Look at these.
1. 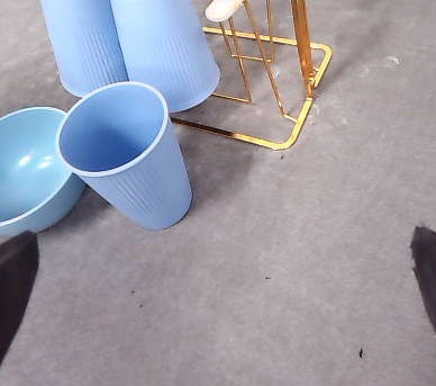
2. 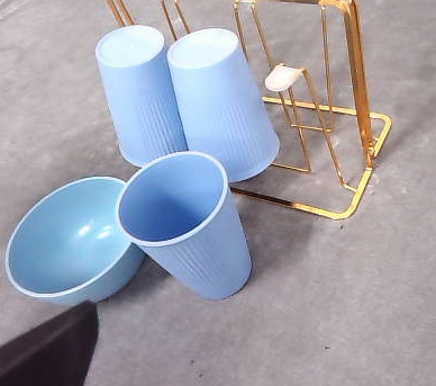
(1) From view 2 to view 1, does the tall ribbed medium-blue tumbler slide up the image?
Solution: Yes
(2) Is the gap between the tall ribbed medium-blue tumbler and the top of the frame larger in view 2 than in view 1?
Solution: Yes
